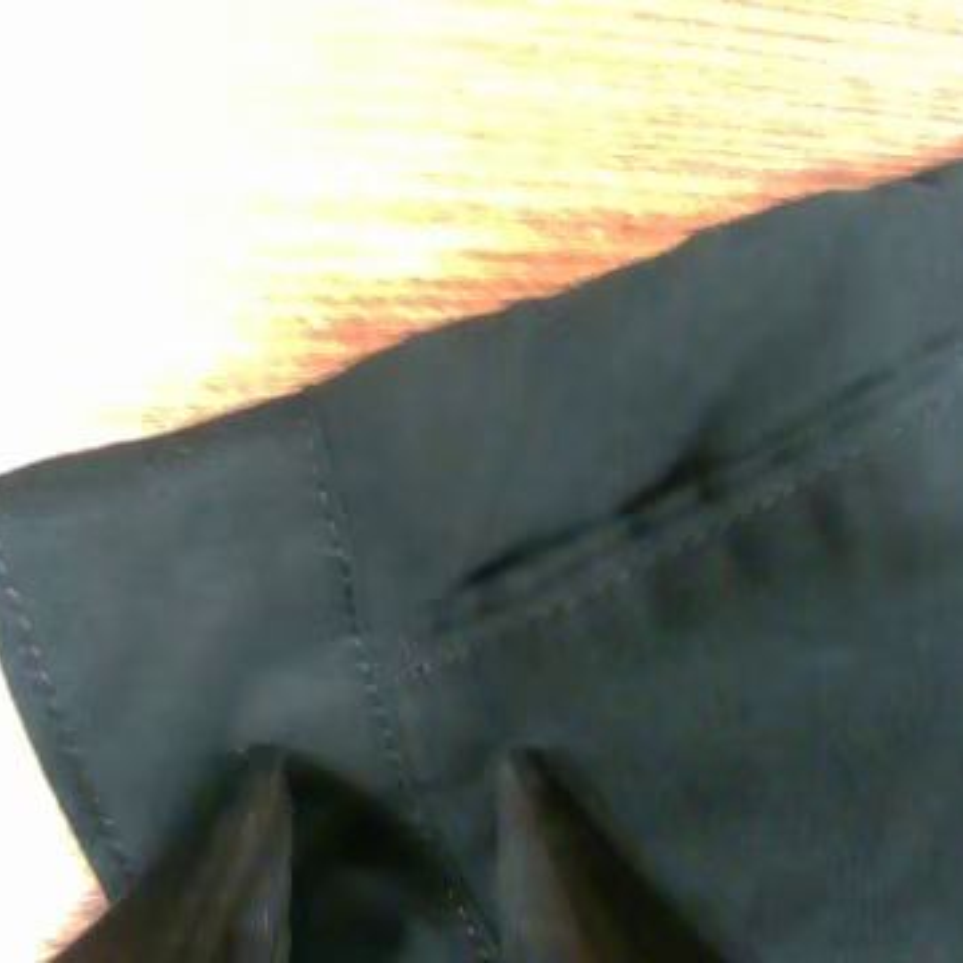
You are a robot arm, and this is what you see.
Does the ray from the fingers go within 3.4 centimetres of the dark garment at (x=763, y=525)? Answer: nope
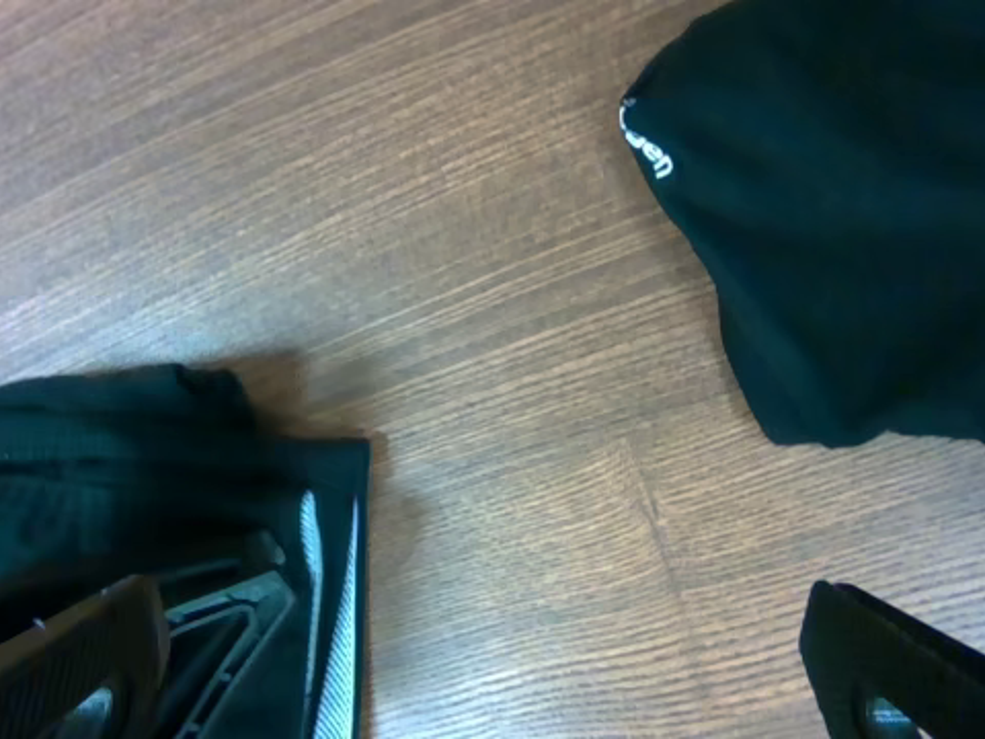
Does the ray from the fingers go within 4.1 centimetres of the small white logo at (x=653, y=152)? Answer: nope
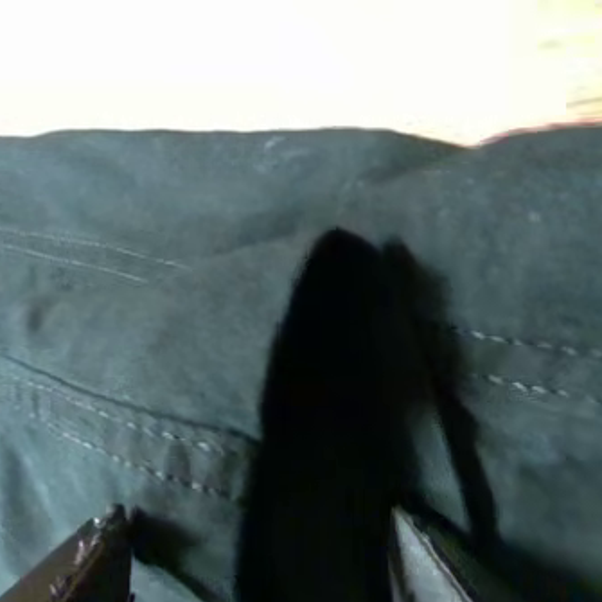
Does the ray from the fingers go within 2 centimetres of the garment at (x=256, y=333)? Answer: nope
